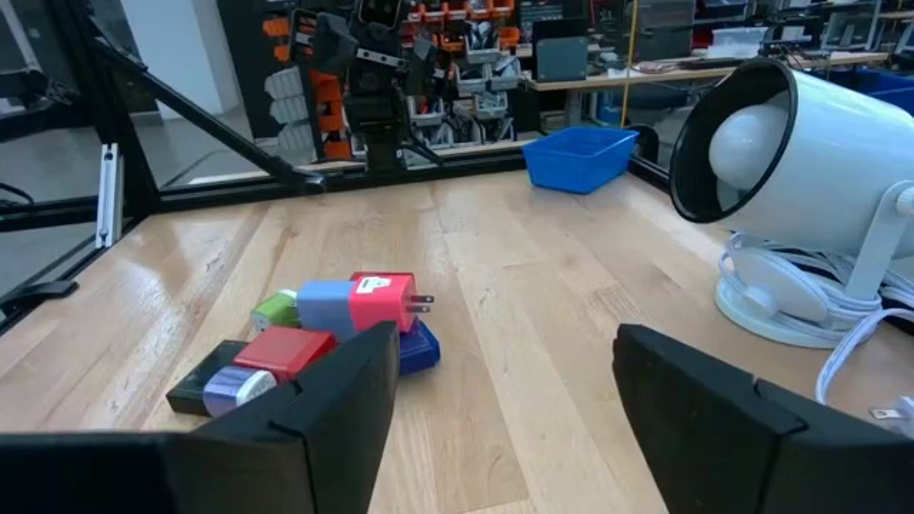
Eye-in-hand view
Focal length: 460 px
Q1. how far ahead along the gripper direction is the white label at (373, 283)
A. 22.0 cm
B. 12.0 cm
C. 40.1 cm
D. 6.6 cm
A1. A

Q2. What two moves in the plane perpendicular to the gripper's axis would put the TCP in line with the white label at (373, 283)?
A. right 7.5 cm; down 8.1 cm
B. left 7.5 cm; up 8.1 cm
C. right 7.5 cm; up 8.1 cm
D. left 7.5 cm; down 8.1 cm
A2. D

